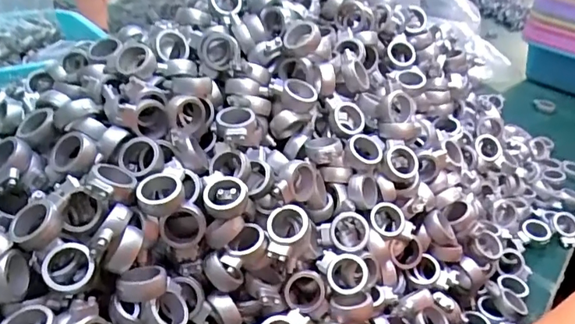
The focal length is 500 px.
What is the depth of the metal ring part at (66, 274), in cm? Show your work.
Edges: (40, 267), (95, 267)
Real span ≈ 2.8 cm
Span in pixels = 95 − 40 = 55 px
Depth = focal length × real span / span in pixels = 500 × 2.8 / 55 = 25.5 cm
